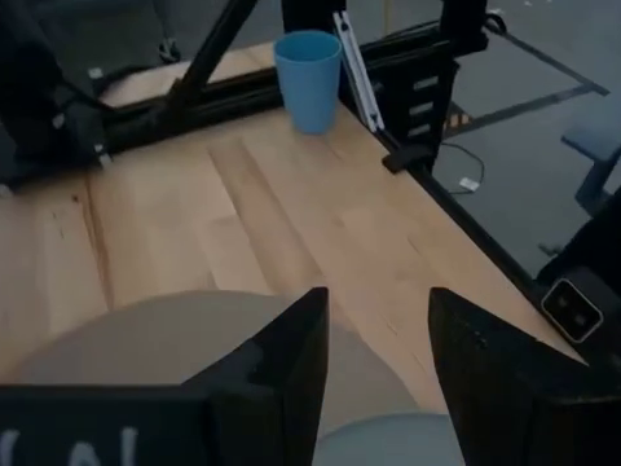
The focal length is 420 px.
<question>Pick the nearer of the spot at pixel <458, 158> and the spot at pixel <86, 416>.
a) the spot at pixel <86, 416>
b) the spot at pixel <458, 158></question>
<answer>a) the spot at pixel <86, 416></answer>
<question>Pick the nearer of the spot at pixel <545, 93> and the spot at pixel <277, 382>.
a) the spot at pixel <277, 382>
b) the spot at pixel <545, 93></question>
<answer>a) the spot at pixel <277, 382></answer>
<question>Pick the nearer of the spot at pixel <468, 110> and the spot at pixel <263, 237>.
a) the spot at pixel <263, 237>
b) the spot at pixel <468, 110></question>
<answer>a) the spot at pixel <263, 237></answer>
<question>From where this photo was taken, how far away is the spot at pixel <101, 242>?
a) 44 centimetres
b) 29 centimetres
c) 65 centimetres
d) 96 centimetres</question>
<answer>a) 44 centimetres</answer>
